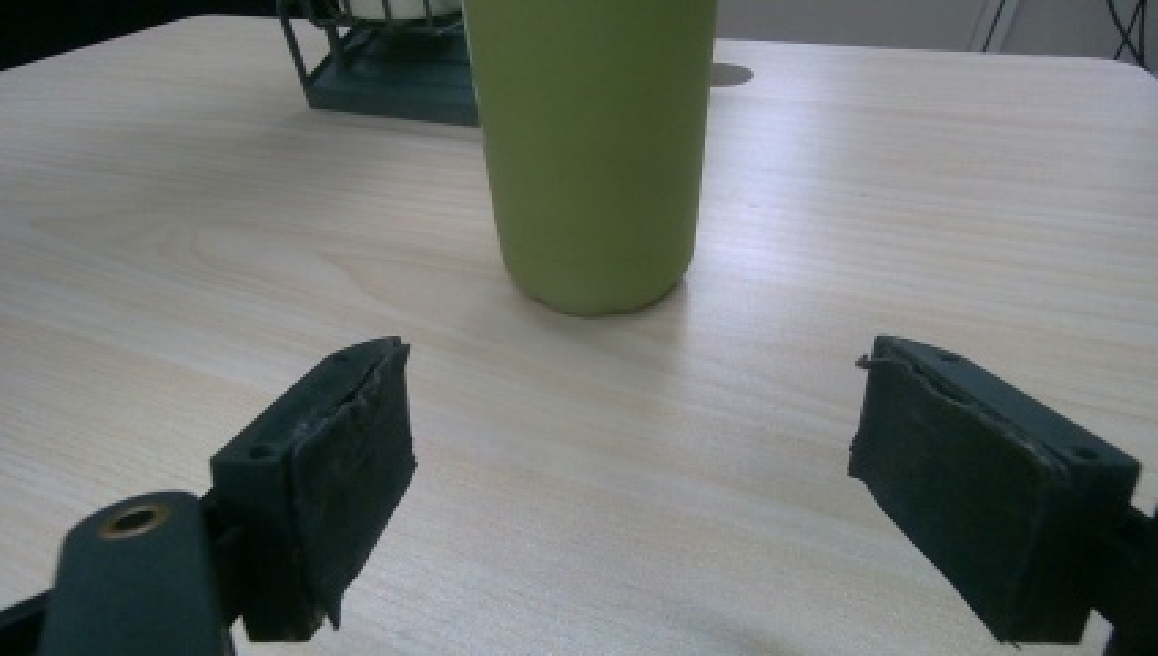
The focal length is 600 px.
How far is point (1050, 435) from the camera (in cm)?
6.6
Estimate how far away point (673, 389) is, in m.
0.18
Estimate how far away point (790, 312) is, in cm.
20.1
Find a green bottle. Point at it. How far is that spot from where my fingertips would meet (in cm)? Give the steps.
Where the fingertips would meet: at (625, 362), depth ≈ 11.2 cm
Green bottle: at (594, 66), depth ≈ 14.7 cm
Forward = object depth - fingertip depth = 14.7 - 11.2 = 3.5 cm
Right of the fingertips ≈ -0.5 cm
Down from the fingertips ≈ -7.1 cm
Total distance = √(forward² + right² + down²) = √(3.5² + (-0.5)² + (-7.1)²) = 7.9 cm
